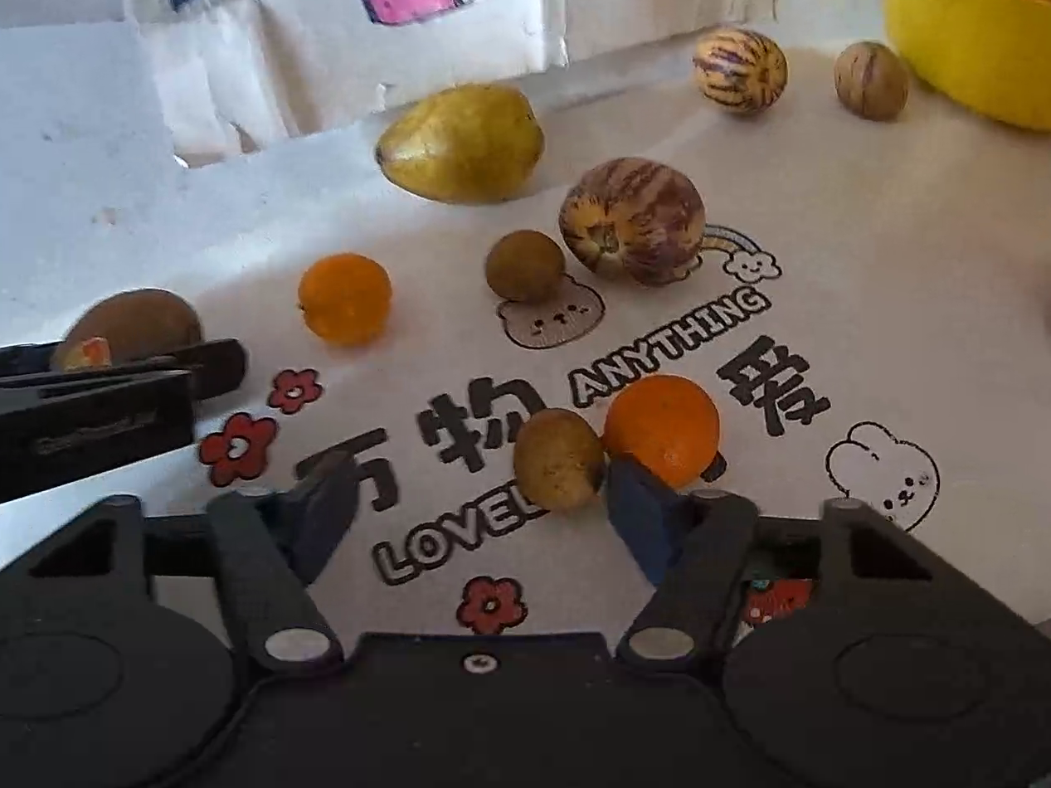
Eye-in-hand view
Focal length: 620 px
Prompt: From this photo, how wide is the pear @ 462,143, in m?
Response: 0.051 m wide.

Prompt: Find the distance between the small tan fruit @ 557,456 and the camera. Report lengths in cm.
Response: Its depth is about 16.2 cm.

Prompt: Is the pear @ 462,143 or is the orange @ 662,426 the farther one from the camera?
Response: Farther: the pear

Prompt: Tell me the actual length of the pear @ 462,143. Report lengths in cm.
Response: 7.3 cm end to end.

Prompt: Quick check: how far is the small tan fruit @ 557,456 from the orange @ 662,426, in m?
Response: The distance is about 0.031 m.

